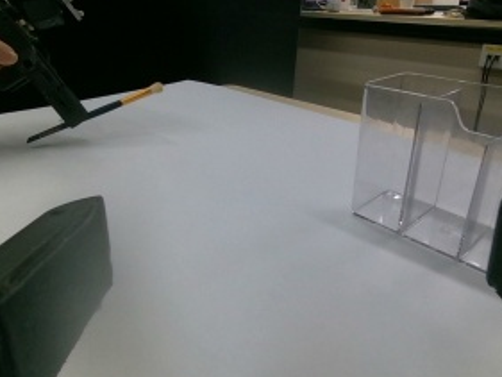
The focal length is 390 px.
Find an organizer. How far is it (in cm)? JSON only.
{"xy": [468, 143], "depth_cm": 21.8}
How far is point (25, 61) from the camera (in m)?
0.378
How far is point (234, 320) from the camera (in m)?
0.202
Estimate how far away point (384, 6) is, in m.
1.677
